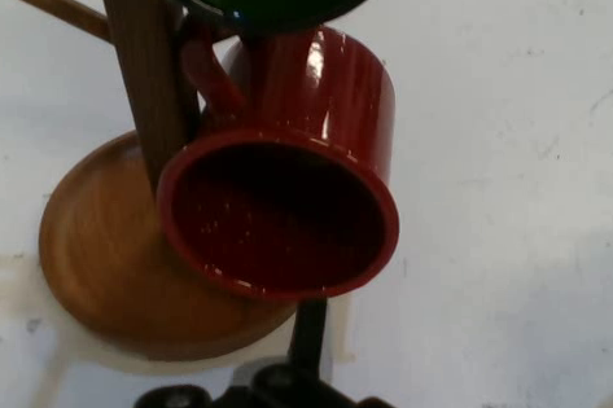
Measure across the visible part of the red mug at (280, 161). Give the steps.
Actual size: about 8.5 cm
Endpoints: (175, 156), (388, 168)
Size in pixels = sqrt((388 - 175)^2 + (168 - 156)^2) = 213 px
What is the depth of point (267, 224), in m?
0.38
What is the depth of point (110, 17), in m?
0.29
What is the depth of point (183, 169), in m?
0.32
